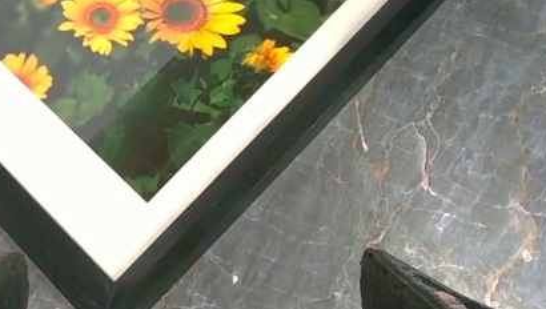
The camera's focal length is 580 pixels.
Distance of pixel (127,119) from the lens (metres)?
0.360 metres
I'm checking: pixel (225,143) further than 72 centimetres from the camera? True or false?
False
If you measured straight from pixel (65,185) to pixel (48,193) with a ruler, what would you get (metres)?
0.012 metres
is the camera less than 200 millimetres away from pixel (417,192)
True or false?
False
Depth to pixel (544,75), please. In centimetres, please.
36.8 centimetres
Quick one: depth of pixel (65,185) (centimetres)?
34.7 centimetres
